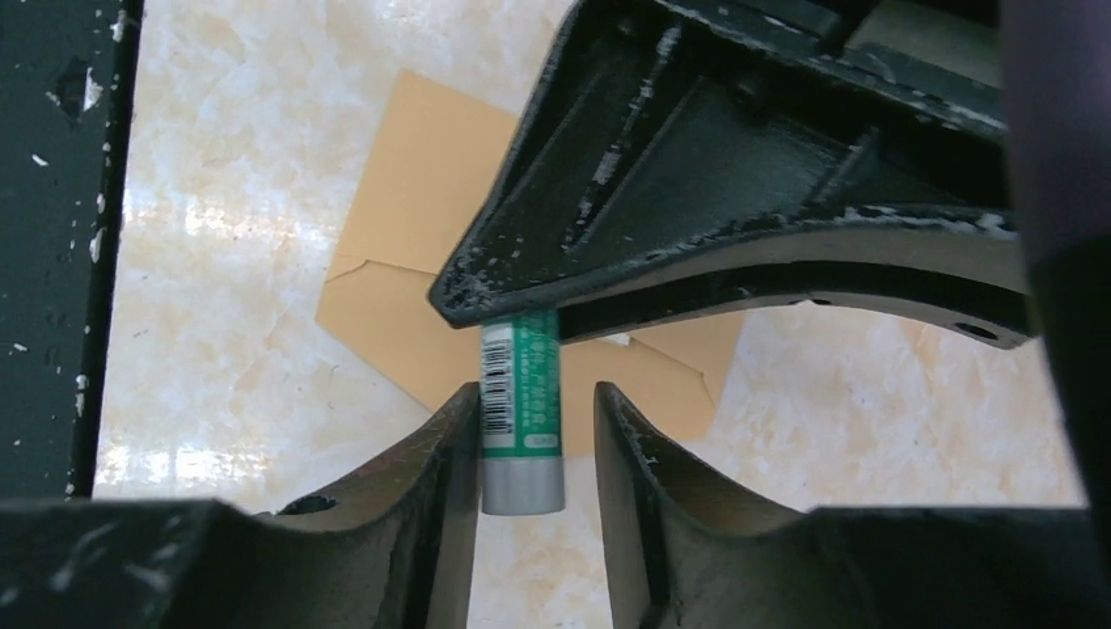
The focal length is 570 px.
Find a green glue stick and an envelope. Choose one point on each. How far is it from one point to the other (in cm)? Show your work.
Green glue stick: at (519, 383), depth: about 12.6 cm
Envelope: at (446, 134), depth: about 27.9 cm
Offset in the image plane: about 11.5 cm
Depth offset = 27.9 - 12.6 = 15.3 cm
Straight-line distance = sqrt(offset in the image plane^2 + depth offset^2) = sqrt(11.5^2 + 15.3^2) = 19.1 cm
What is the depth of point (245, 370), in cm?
25.8
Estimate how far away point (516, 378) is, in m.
0.13
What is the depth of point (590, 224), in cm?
11.3
